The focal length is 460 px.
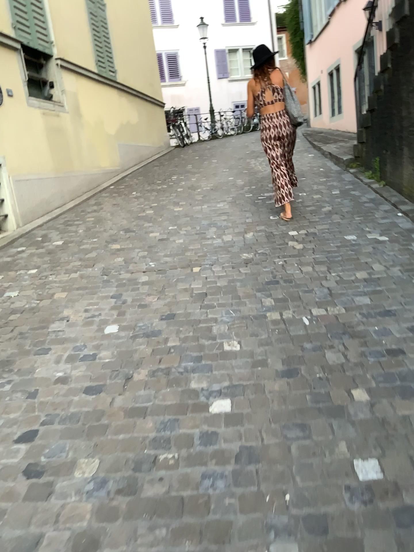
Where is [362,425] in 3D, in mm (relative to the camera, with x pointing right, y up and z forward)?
(624, -619, 1843)

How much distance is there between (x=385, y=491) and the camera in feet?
5.07

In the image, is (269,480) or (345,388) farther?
(345,388)

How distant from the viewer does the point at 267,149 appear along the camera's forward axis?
4.63 m

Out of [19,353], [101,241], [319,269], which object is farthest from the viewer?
[101,241]

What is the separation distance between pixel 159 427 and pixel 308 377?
2.41 ft

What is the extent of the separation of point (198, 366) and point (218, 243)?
1953 mm

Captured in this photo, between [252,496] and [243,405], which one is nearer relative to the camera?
[252,496]

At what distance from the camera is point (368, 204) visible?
4867mm

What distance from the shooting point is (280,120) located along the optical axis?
4539 millimetres

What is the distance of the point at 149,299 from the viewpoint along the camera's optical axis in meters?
3.18

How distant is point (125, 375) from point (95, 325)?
63cm

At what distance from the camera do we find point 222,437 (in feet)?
6.10

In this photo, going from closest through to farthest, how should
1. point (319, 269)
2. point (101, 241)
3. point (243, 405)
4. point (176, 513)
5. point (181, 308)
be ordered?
point (176, 513) < point (243, 405) < point (181, 308) < point (319, 269) < point (101, 241)

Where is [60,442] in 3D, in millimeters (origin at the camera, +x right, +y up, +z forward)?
(-607, -717, 1920)

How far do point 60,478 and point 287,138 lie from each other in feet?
12.5

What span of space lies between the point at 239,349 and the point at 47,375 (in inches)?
39.9

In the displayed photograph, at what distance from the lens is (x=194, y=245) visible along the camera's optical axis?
4.18 m

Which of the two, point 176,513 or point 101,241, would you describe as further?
point 101,241

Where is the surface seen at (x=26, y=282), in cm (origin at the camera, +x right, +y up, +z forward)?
(-145, -10, 372)

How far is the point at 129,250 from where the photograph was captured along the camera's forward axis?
4250mm

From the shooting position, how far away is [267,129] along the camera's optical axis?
4.59 meters

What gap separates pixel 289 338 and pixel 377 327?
1.60 feet
